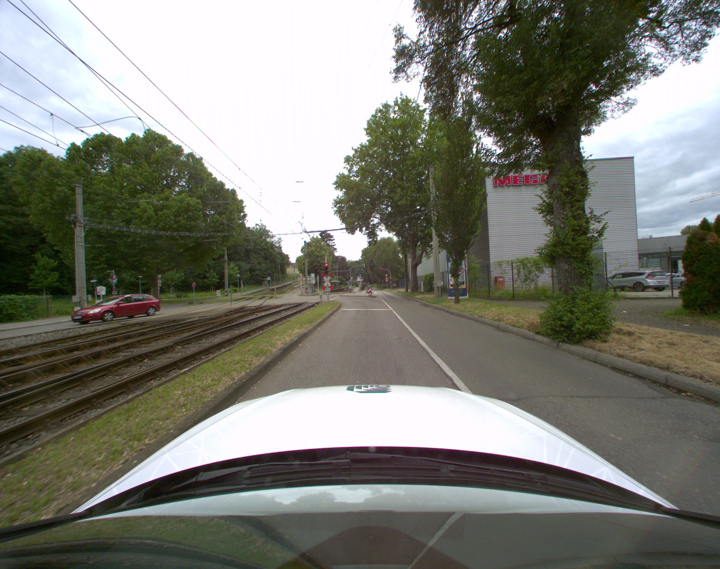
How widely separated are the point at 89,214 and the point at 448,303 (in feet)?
128

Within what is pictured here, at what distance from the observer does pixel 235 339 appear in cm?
840

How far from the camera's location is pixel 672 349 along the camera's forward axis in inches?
184

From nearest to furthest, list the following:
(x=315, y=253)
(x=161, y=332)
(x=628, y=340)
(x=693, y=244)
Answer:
(x=628, y=340)
(x=693, y=244)
(x=161, y=332)
(x=315, y=253)

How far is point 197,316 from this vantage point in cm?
1604

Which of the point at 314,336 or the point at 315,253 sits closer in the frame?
the point at 314,336

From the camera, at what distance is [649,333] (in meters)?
5.76

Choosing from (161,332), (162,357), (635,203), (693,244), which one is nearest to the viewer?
(162,357)

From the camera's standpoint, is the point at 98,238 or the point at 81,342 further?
the point at 98,238

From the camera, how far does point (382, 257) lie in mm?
78246

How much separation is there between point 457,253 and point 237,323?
12048 mm

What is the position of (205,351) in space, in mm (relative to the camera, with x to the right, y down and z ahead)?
(-4011, 1686, 6763)

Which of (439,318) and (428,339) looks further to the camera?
(439,318)

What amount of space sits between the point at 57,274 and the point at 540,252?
189 feet

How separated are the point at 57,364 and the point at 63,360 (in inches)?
5.7

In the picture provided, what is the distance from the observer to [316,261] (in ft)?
231

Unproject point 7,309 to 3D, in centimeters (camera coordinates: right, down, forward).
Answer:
(-2321, 167, 1747)

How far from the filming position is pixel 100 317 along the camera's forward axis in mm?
15385

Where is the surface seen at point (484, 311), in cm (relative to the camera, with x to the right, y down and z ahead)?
(541, 126, 1218)

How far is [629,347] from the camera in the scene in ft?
16.7

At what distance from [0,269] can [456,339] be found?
219ft

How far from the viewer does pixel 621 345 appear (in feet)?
17.2

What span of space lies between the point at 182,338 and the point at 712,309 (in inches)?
643
